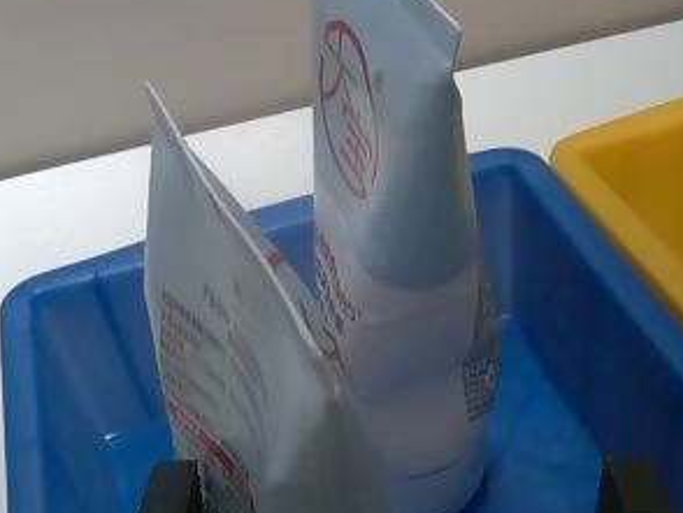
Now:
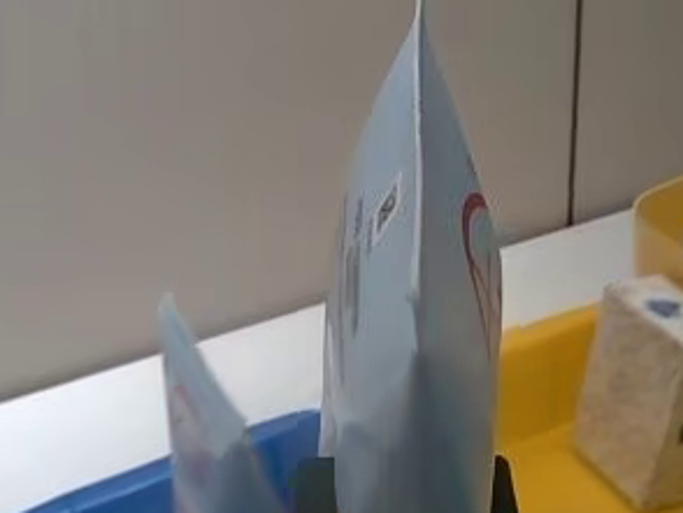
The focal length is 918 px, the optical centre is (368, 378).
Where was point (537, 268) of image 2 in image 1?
out of view
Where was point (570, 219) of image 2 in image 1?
out of view
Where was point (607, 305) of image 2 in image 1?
out of view
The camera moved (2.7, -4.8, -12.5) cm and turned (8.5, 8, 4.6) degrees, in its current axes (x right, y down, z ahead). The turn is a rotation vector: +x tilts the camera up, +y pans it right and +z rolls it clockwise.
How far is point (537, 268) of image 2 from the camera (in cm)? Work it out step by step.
In image 1: out of view, so can't triangulate
Estimated depth ≈ 67.5 cm
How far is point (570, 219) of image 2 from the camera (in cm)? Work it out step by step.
In image 1: out of view, so can't triangulate
Estimated depth ≈ 72.8 cm
